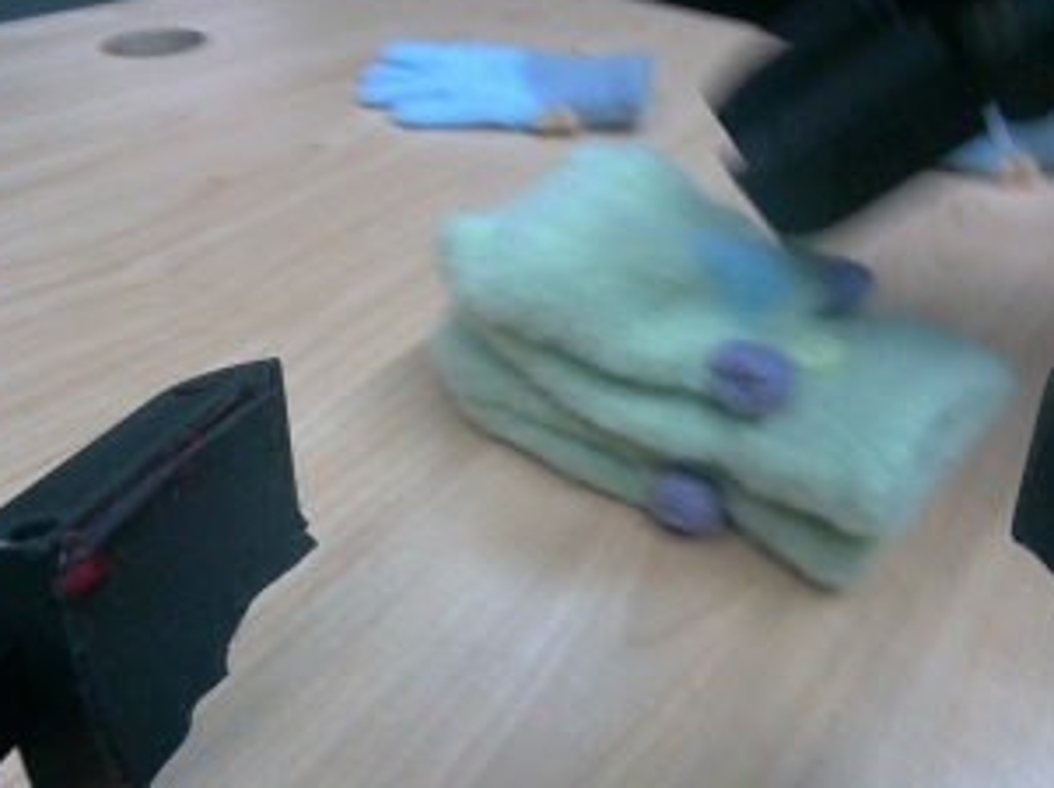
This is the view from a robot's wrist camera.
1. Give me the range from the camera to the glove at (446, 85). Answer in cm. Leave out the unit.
33.4
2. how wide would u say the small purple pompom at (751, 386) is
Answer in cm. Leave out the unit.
1.5
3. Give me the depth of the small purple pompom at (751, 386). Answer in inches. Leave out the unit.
5.7
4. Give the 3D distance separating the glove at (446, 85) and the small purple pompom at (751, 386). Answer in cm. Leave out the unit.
24.8
